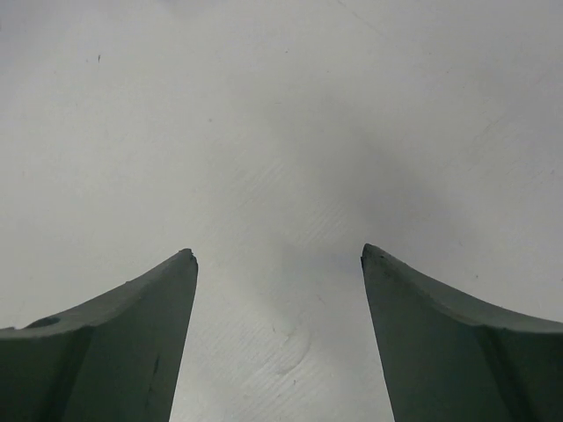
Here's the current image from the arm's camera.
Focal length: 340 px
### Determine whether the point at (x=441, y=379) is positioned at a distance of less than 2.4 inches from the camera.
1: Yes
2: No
2

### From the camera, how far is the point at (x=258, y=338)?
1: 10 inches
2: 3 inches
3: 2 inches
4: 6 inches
1

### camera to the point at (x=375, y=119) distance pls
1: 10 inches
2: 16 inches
1

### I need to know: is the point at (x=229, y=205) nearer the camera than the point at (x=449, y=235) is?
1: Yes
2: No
2

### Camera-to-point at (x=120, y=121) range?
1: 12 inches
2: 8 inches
1

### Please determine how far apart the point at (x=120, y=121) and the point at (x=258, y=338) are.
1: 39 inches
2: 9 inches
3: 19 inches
2

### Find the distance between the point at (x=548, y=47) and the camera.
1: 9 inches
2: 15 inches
1

